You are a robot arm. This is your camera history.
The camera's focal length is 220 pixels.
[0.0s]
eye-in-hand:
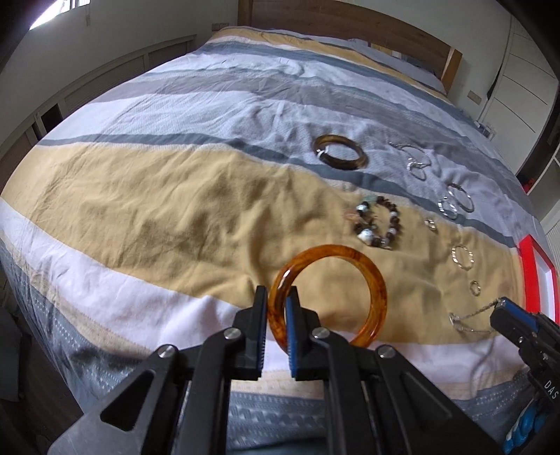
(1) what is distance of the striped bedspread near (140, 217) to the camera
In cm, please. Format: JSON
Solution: {"estimate_cm": 18.3}
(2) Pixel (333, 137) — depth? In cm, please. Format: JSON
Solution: {"estimate_cm": 28.7}
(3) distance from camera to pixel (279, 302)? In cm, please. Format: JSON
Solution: {"estimate_cm": 11.3}
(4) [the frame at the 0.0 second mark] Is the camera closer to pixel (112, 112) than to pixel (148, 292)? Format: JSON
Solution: {"estimate": false}
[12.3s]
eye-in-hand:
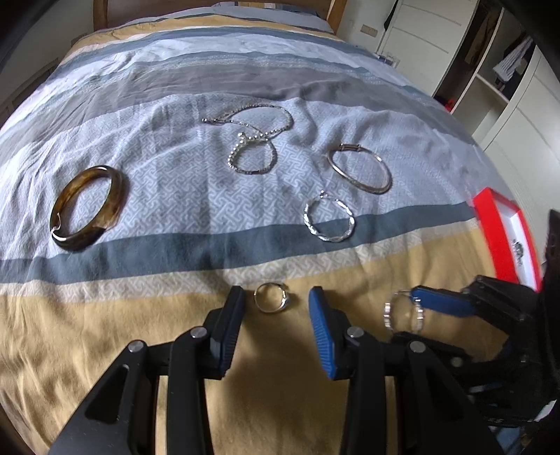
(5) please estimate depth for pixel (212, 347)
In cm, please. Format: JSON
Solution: {"estimate_cm": 7.0}
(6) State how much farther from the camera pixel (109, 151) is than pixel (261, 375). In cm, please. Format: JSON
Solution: {"estimate_cm": 4.7}
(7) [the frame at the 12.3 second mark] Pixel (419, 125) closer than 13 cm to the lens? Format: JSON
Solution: {"estimate": false}
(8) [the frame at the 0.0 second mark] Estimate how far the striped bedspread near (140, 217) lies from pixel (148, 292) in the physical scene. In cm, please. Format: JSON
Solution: {"estimate_cm": 8.0}
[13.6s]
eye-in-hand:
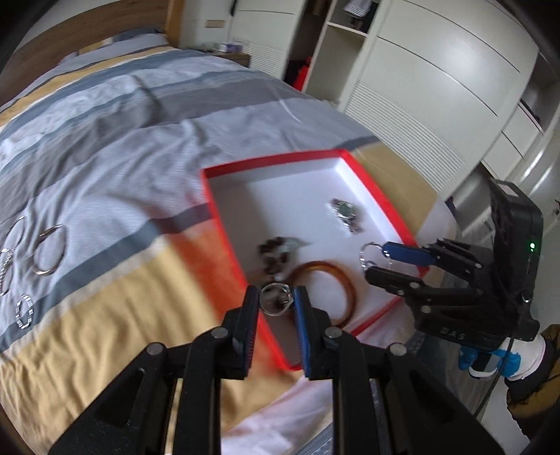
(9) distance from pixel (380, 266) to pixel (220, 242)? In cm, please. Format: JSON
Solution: {"estimate_cm": 18.9}
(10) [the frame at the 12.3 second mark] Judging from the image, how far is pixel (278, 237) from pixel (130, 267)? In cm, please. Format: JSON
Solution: {"estimate_cm": 9.4}
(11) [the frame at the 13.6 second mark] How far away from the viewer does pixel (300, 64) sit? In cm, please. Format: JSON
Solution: {"estimate_cm": 117.1}
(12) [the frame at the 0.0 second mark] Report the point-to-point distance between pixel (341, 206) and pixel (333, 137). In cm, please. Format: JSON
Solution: {"estimate_cm": 13.8}
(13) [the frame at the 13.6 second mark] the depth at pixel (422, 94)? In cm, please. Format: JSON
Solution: {"estimate_cm": 66.4}
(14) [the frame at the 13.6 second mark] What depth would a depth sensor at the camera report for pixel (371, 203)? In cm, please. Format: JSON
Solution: {"estimate_cm": 27.5}
